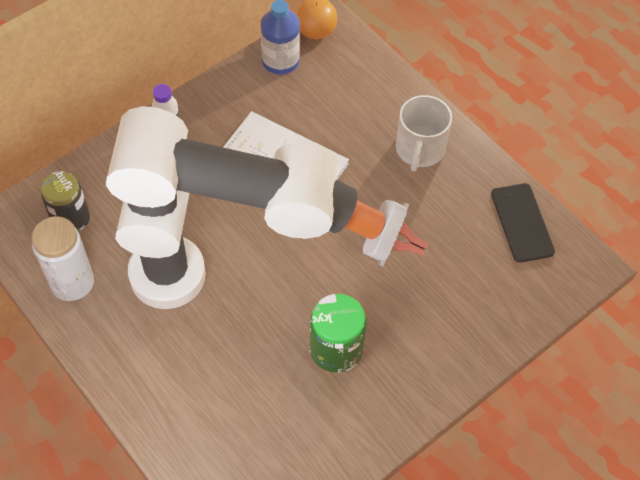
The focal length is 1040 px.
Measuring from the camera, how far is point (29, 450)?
2.311 meters

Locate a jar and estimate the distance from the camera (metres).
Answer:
(62, 258), 1.557 metres

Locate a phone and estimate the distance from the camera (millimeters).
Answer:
(522, 223), 1752 millimeters

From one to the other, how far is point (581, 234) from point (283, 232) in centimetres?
57.1

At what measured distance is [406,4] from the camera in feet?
9.852

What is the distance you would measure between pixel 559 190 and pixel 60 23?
1.391m

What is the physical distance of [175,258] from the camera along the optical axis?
62.81 inches

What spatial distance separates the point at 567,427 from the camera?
2.361 metres

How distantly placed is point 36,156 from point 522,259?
97.7cm

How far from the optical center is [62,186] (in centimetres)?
165.9

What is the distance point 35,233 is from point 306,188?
439 mm

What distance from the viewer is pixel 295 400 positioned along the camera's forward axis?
159.3 cm

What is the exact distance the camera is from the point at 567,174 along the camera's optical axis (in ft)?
8.900

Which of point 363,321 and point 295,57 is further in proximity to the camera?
point 295,57

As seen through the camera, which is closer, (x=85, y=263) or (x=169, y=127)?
(x=169, y=127)

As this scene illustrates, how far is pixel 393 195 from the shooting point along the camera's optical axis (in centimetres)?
178.6

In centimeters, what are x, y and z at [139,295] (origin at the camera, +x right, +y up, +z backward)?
(-28.7, -8.8, -165.6)

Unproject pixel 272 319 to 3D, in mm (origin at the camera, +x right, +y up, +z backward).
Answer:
(-76, -127, -1662)

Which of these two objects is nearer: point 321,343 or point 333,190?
point 333,190
